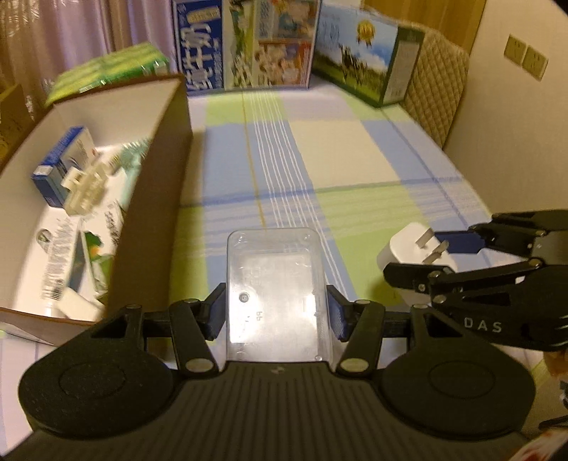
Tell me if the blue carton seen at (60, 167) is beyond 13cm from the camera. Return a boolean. True
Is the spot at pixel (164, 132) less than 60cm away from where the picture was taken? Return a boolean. True
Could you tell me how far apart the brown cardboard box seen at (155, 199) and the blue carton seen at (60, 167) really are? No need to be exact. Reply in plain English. As the crow flies, the brown cardboard box seen at (155, 199) to the blue carton seen at (60, 167) is 20cm.
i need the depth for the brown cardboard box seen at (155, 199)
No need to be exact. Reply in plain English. Looking through the camera, the brown cardboard box seen at (155, 199) is about 22cm away.
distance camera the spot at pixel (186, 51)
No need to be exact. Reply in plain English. In this image, the depth of the spot at pixel (186, 51) is roughly 40cm.
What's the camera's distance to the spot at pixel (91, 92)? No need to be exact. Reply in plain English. The distance from the camera to the spot at pixel (91, 92) comes out to 29cm.
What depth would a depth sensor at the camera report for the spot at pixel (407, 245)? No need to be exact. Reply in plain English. The distance between the lens and the spot at pixel (407, 245) is 17cm.
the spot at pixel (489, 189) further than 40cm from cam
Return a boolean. True
